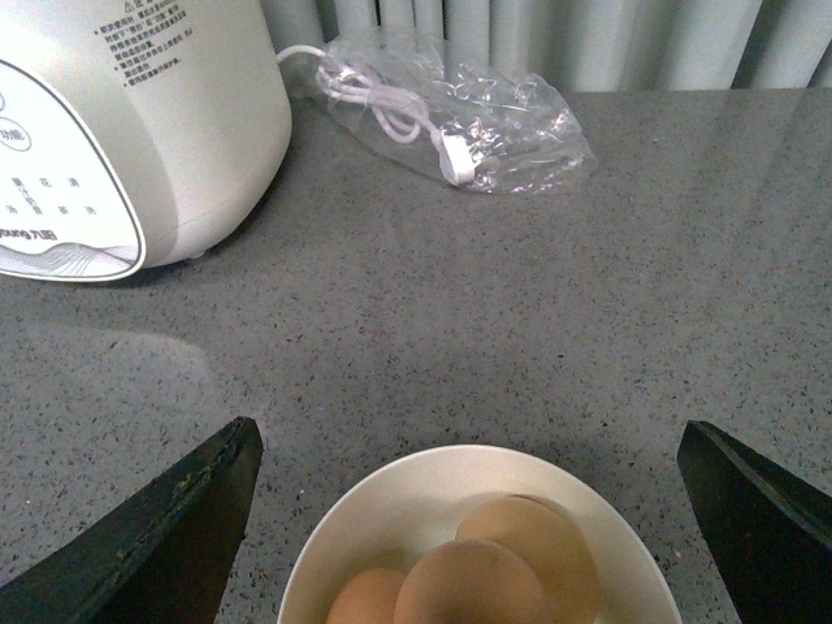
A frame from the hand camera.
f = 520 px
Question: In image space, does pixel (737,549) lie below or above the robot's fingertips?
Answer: Pixel (737,549) appears below the robot's fingertips in the photo.

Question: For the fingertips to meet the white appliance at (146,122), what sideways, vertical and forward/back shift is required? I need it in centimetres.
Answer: Roughly 14.1 centimeters left, 2.7 centimeters up and 18.8 centimeters forward.

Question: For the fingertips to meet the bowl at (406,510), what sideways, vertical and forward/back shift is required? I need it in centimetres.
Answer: Roughly 1.2 centimeters left, 8.5 centimeters down and 5.2 centimeters forward.

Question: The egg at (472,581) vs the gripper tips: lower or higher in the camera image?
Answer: The egg at (472,581) is lower in the camera image.

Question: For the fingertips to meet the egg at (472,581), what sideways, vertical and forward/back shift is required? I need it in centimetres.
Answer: Roughly 0.5 centimeters right, 4.5 centimeters down and 0.1 centimeters back.

